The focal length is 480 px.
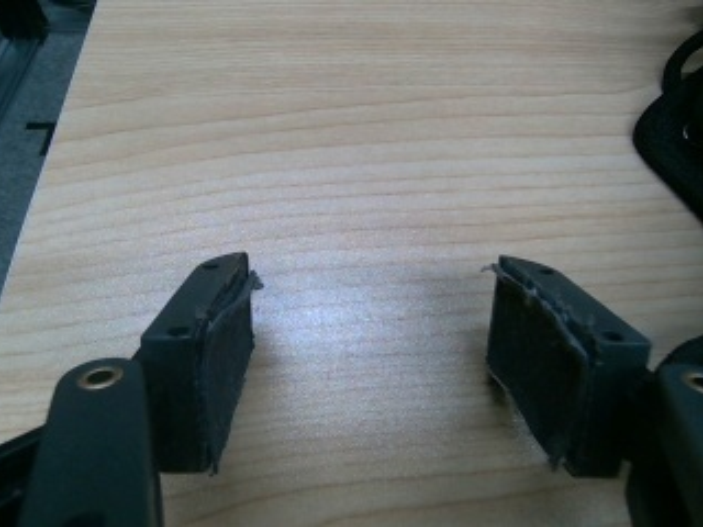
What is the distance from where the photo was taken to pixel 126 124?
0.14 metres

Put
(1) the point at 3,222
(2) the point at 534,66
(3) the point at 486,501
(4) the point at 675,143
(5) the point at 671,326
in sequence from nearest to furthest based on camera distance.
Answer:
(3) the point at 486,501, (5) the point at 671,326, (4) the point at 675,143, (2) the point at 534,66, (1) the point at 3,222

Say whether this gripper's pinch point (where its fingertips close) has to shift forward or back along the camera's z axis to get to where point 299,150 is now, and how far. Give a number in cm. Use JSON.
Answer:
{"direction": "forward", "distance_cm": 2.9}

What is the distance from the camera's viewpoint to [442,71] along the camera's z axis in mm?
163

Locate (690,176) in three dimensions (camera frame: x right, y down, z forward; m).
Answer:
(0.096, -0.025, 0.139)

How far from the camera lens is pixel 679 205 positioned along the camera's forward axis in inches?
5.50

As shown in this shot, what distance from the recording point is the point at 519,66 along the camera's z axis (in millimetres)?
166

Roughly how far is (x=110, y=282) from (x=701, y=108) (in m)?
0.17

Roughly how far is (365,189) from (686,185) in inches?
3.58

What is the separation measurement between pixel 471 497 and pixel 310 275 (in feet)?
0.20

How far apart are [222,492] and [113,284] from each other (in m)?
0.06

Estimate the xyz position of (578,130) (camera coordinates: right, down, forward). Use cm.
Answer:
(7.1, -4.2, 15.2)

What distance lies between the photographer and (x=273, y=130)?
0.15 metres

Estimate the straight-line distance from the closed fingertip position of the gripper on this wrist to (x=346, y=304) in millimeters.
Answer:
8

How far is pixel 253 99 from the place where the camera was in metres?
0.15

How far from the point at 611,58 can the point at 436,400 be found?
0.460 ft

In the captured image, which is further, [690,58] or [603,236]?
[690,58]

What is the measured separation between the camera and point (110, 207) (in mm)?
129

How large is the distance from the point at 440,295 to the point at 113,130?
0.361 ft

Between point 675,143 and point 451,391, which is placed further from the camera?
point 675,143

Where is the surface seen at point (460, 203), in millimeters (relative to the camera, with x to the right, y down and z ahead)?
(30, -17, 136)

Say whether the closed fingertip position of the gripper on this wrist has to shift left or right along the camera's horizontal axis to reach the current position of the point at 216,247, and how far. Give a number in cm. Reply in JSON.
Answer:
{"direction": "left", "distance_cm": 4.0}

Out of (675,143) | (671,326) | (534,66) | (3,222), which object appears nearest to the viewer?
(671,326)

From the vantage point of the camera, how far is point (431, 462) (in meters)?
0.10

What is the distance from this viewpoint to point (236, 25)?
17.2 cm

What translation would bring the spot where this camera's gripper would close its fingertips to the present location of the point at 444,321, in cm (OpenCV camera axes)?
(1.9, 0.7, 0.4)
